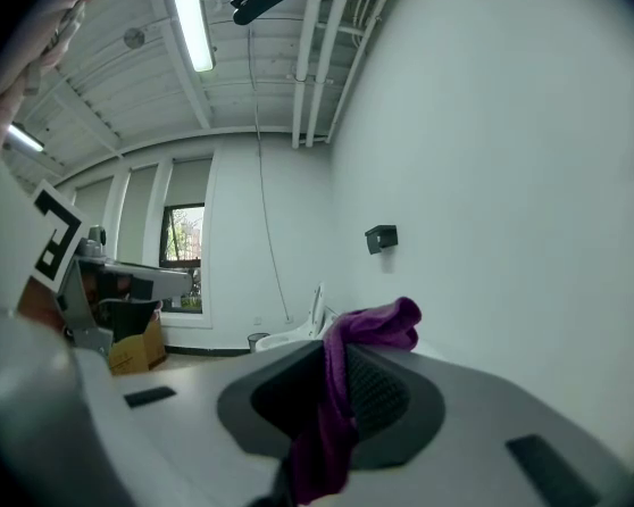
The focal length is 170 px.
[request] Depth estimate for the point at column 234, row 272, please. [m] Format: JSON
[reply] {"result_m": 1.789}
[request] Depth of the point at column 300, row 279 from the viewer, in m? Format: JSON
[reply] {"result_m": 1.872}
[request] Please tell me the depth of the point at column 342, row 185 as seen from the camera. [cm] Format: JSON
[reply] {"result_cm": 165.3}
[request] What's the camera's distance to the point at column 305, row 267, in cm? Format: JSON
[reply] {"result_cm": 189.2}
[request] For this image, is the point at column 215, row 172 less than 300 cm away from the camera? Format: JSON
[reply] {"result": true}
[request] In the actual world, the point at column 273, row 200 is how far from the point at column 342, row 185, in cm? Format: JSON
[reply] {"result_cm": 82.5}
